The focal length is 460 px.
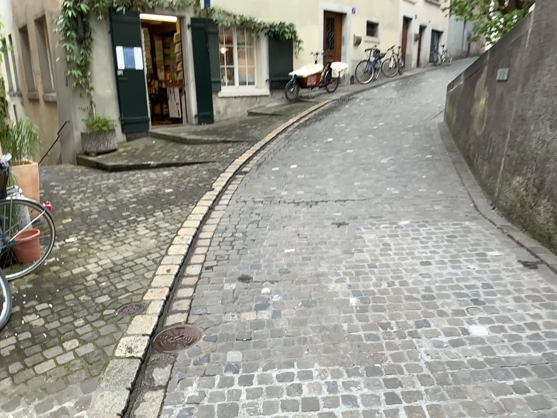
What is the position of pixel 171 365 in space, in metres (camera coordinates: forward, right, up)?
(2.56, -0.56, -0.86)

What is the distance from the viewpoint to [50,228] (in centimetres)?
471

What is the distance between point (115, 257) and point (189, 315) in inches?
49.3

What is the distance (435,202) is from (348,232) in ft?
4.19

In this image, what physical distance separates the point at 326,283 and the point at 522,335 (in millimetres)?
1287

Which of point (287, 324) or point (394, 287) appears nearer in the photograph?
point (287, 324)

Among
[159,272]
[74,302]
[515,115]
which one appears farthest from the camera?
[515,115]

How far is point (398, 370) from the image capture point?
240 cm

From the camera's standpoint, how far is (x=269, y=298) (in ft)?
10.6

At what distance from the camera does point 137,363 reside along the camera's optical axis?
253 cm

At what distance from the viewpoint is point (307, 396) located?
2.25 metres

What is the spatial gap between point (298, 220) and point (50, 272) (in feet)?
7.59

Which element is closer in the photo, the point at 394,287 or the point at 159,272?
the point at 394,287

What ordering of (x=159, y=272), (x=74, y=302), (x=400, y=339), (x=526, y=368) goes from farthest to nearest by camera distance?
(x=159, y=272), (x=74, y=302), (x=400, y=339), (x=526, y=368)

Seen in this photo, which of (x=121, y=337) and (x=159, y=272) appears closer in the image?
(x=121, y=337)

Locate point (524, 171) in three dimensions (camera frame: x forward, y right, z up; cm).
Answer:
(401, 217, 32)

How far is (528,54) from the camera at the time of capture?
159 inches

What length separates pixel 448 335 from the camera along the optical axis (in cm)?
267

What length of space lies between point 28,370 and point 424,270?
2.69m

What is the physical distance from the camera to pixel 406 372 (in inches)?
93.9

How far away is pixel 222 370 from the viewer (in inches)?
98.0

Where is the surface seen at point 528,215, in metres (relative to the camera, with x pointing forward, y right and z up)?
(3.90, 2.15, -0.05)

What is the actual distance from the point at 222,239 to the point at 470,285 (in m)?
2.17
